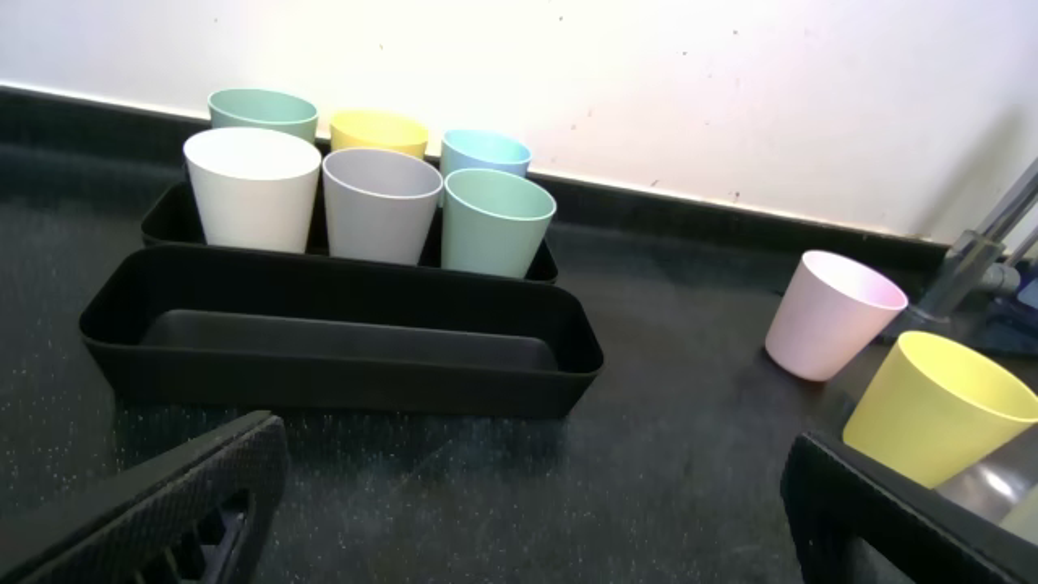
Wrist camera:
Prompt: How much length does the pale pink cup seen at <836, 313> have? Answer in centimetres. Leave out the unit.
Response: 10.0

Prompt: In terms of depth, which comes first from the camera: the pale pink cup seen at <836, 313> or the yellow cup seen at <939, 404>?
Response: yellow cup

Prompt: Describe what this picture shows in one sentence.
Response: Pastel-coloured cups stand in a black tray behind an empty black tray on a dark speckled countertop, with more cups off to the right and gripper fingers at the bottom edge.

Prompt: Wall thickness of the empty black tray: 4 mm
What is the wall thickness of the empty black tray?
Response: 4 mm

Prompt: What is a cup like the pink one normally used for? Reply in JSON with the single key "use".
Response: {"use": "holding drinks"}

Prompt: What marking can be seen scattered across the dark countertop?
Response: Small pale specks

